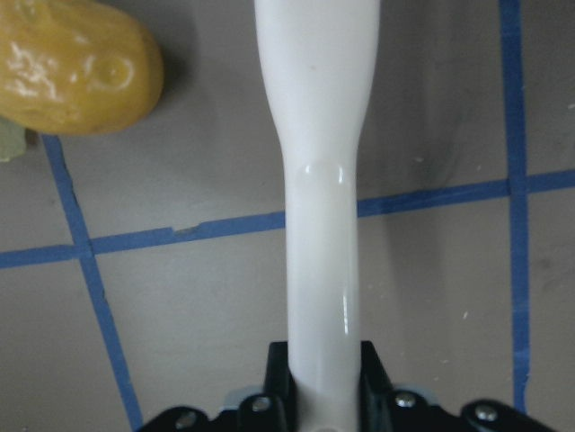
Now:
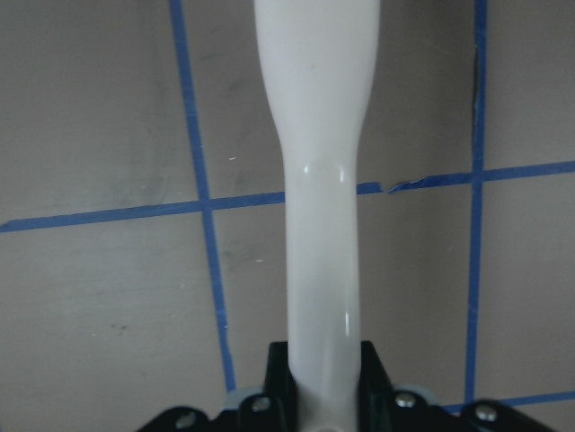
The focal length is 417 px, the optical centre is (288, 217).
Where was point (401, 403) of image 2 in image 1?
on the gripper
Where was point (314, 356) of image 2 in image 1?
moved
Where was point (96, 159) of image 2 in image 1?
hidden
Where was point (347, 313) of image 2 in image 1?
moved
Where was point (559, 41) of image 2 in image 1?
out of view
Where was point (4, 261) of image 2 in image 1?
[192, 285]
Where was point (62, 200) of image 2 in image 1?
hidden
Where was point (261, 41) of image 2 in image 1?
moved
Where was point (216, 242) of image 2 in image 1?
[534, 244]
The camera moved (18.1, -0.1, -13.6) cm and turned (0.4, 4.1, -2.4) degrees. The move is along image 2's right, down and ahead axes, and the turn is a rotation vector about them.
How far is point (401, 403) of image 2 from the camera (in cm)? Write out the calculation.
Match in image 1: it moves with the camera, so can't triangulate
Depth by eye ≈ 11.1 cm
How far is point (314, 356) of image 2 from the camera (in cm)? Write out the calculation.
Match in image 1: it moved, so can't triangulate
Depth by eye ≈ 13.2 cm
